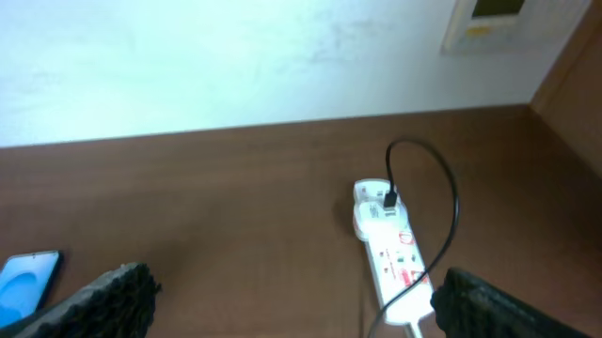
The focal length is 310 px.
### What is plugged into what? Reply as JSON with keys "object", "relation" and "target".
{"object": "black plug", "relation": "in", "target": "white power strip"}

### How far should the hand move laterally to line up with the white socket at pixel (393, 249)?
It's 12.5 centimetres to the right.

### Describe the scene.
A brown wooden surface meets a pale wall, with a white device fixed near the wall's upper right. A long white object with a black cable plugged into it lies on the surface, and part of a blue and white item shows at the left. Dark gripper fingers reach in from the bottom corners.

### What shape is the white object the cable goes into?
It is a long, narrow strip with a rounded, wider part at each end.

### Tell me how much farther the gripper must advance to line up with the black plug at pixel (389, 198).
27.5 centimetres in the pointing direction.

